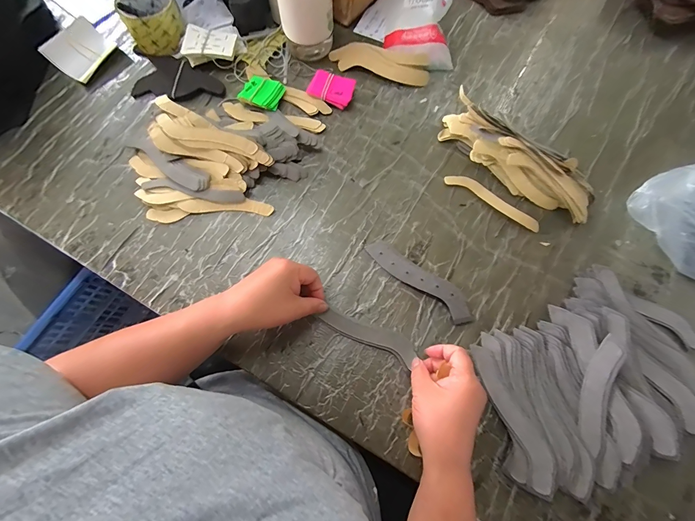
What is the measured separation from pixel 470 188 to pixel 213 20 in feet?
1.732

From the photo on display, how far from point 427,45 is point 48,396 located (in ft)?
2.161

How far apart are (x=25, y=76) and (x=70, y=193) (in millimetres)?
227

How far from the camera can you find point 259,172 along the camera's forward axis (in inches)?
17.91

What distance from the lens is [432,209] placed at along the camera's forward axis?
17.92 inches

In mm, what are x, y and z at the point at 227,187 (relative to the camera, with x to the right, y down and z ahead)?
(-172, -104, 446)

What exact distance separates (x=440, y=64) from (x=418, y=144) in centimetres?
15.9

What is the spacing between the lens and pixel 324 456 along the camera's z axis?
0.335 metres

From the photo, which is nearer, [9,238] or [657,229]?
[657,229]

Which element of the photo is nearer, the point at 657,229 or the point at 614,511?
the point at 614,511

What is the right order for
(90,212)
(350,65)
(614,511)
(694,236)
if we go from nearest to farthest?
(614,511)
(694,236)
(90,212)
(350,65)

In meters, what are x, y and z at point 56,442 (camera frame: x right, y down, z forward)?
(-0.182, 0.114, 0.195)

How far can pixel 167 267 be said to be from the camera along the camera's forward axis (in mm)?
424

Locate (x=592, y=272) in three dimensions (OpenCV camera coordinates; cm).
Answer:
(32.6, 1.7, 41.5)

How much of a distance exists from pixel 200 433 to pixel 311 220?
0.951 ft

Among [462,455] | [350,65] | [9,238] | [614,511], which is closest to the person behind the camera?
[462,455]

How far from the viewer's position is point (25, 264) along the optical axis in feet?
2.055

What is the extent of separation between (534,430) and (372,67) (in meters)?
0.564

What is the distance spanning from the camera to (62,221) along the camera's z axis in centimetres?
44.3

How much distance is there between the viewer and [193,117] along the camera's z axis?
44.7cm

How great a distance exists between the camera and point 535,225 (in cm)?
44.7

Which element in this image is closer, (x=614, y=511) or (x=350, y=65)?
(x=614, y=511)

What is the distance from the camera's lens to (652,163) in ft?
1.552
